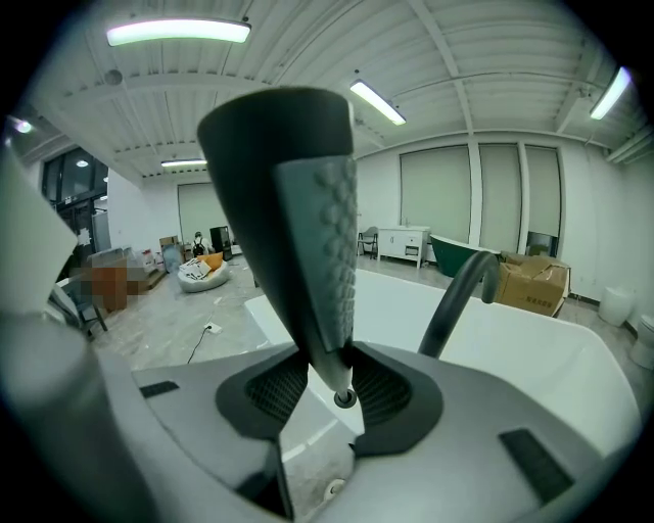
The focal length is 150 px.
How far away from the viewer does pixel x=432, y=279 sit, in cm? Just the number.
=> 231.5
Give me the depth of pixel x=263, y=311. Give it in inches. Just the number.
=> 22.6
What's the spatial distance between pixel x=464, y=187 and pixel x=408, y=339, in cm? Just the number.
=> 332.1
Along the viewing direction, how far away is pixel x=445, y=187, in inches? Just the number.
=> 101.1
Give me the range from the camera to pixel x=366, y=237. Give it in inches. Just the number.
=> 158.7
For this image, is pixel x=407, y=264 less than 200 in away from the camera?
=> yes
